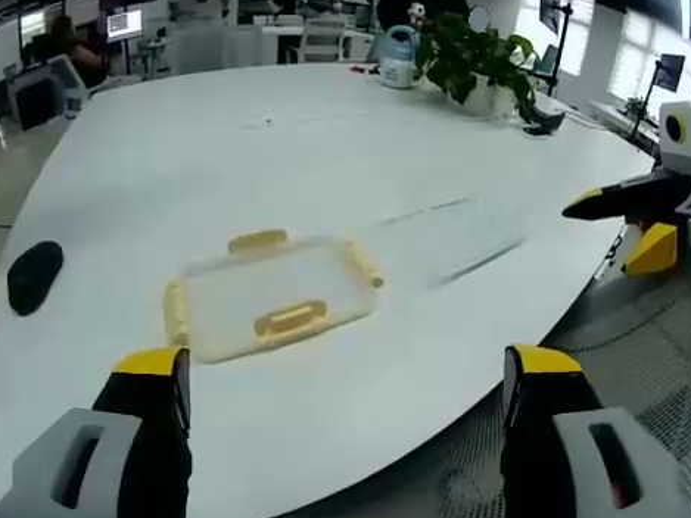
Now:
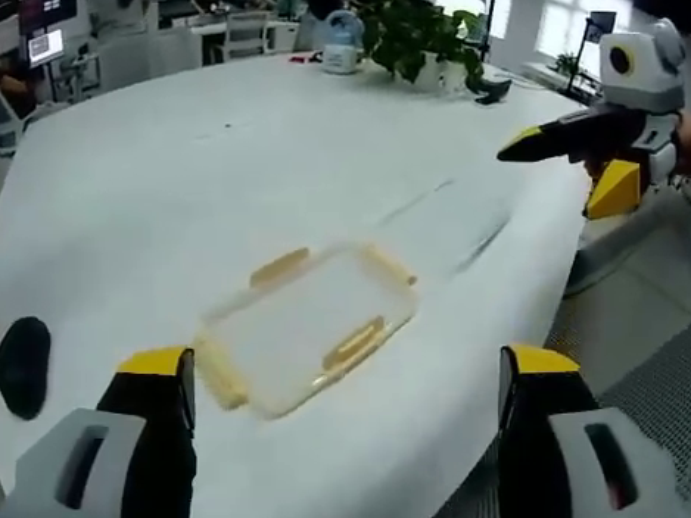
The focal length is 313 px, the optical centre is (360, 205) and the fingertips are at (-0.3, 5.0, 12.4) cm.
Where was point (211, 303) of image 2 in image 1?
[191, 260]
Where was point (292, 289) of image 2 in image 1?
[264, 265]
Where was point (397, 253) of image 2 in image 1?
[374, 256]
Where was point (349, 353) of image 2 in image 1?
[284, 327]
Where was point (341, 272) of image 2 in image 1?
[313, 261]
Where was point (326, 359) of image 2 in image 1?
[258, 325]
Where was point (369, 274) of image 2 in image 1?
[339, 268]
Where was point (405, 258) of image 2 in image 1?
[383, 262]
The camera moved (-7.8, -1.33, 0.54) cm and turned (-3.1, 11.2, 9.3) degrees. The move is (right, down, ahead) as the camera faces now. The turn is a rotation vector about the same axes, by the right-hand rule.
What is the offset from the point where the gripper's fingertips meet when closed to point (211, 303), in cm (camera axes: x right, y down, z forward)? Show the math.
Same point in image 1: (191, 260)
Lens distortion: significant, but it mostly cancels in the depth
Without the rotation = (191, 260) rotated by (3.1, -11.2, -9.3) degrees = (116, 284)
Shift in x = 116 - 211 = -95 px
Pixels from centre = 116 - 360 = -244 px
Depth = (focal length · move right - pixels from centre · move ahead) / shift = (313 · (-7.8) - (-244) · 0.54) / (-95) = (-2441.4 - (-131.76)) / (-95) = -2309.64 / (-95) = 24.3 cm
Right of the camera ≈ -13.1 cm
Down from the camera ≈ 8.6 cm
From the fingertips = (right, down, depth) - fingertips = (-13.1, 8.6, 24.3) - (-0.3, 5.0, 12.4) = (-12.8, 3.6, 11.9) cm
Between the fingers? no
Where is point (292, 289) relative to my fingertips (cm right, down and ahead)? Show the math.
Same point in image 1: (264, 265)
Lens distortion: small
Without the rotation = (264, 265) rotated by (3.1, -11.2, -9.3) degrees = (204, 273)
Shift in x = 204 - 292 = -88 px
Pixels from centre = 204 - 360 = -156 px
Depth = (focal length · move right - pixels from centre · move ahead) / shift = (313 · (-7.8) - (-156) · 0.54) / (-88) = (-2441.4 - (-84.24)) / (-88) = -2357.16 / (-88) = 26.8 cm
Right of the camera ≈ -6.0 cm
Down from the camera ≈ 7.5 cm
From the fingertips = (right, down, depth) - fingertips = (-6.0, 7.5, 26.8) - (-0.3, 5.0, 12.4) = (-5.7, 2.5, 14.4) cm
Between the fingers? no
